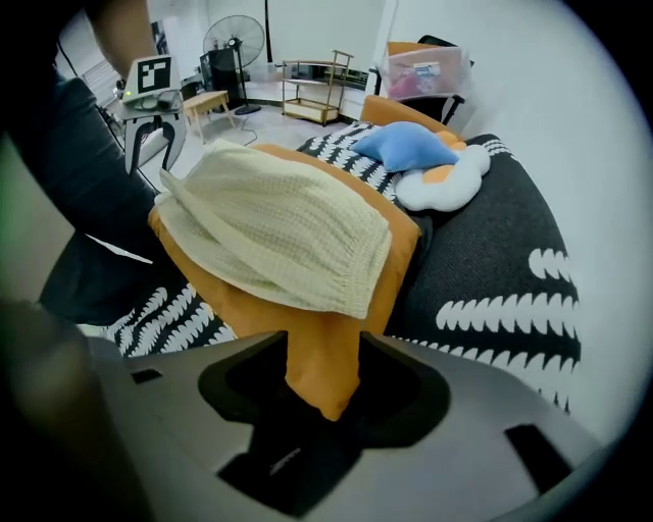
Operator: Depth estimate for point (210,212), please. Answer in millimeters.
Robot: 181 mm
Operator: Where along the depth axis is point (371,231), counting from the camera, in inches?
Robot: 7.1 in
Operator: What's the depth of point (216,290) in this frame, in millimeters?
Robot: 174 mm
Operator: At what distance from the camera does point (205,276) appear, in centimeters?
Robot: 17.8 cm
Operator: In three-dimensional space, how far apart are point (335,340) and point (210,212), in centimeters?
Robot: 23.5 cm
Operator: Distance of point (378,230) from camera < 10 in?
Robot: Yes
